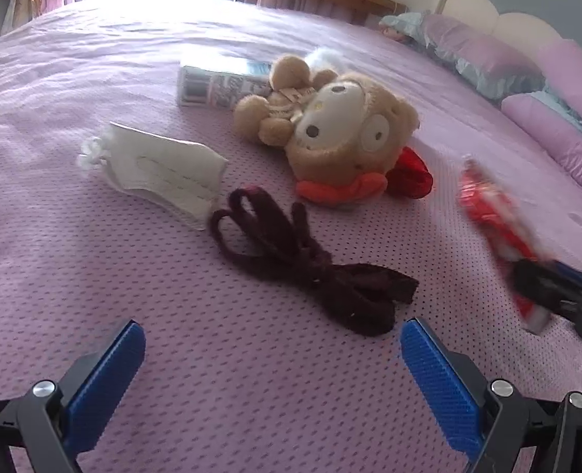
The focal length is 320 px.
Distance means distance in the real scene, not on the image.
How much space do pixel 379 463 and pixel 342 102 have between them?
0.198 meters

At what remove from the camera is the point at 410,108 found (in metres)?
0.202

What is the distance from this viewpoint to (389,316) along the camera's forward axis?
150mm

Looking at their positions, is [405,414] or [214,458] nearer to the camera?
[214,458]

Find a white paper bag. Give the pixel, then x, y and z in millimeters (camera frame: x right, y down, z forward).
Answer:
[163, 172], at (-70, -35, 162)

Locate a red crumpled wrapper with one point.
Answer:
[499,225]

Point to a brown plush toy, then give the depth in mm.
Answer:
(334,129), 185 mm

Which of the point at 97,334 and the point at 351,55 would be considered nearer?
the point at 97,334

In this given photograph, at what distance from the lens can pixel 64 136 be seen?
0.191 meters

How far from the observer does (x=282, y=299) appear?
0.151 m

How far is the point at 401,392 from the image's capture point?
0.433ft

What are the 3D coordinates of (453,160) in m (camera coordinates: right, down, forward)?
(0.201, -0.092, 0.347)

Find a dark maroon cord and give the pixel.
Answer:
[313,264]

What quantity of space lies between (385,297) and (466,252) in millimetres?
112

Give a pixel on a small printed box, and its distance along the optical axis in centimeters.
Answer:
[219,81], 24.4 centimeters

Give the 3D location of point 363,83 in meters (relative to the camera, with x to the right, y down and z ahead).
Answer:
(0.049, -0.101, 0.189)

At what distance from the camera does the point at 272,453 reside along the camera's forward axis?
3.98 inches

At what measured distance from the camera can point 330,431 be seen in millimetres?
112

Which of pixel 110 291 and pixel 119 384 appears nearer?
pixel 119 384

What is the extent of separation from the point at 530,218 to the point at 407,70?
1.944 ft

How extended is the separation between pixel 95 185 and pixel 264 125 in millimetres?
120

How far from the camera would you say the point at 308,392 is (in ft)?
0.403
